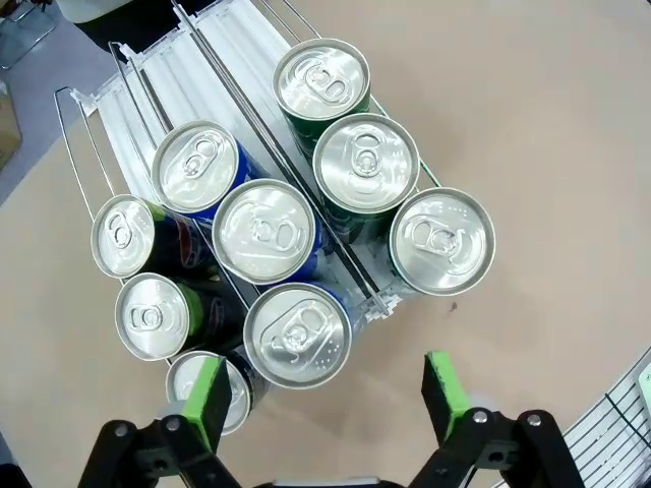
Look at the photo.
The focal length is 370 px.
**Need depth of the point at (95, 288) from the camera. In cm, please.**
33.3 cm

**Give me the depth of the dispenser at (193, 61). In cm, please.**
33.5 cm

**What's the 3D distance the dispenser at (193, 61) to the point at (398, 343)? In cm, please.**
34.5 cm

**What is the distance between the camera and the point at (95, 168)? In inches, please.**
13.5 in

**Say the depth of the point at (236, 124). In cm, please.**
32.4 cm

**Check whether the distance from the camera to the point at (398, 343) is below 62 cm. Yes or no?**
yes

